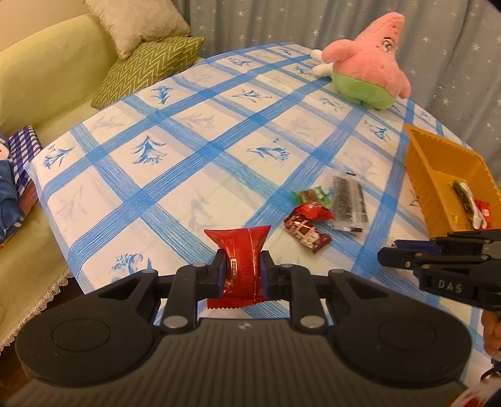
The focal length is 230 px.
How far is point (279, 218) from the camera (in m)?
0.252
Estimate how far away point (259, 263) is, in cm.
14.3
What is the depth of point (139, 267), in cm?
20.0
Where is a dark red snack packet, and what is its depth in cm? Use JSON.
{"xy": [296, 224], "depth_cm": 23.4}
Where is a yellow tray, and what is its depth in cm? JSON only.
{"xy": [435, 161], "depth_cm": 33.4}
